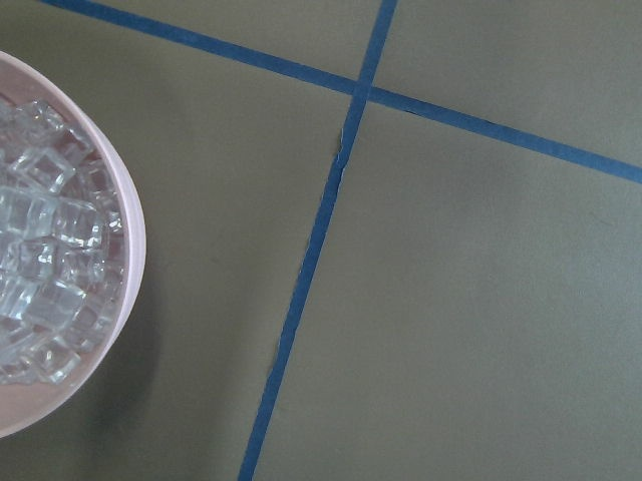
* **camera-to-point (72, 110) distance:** 21.8 centimetres
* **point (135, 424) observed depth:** 32.4 centimetres
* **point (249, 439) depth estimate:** 32.5 centimetres
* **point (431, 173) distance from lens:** 31.5 centimetres
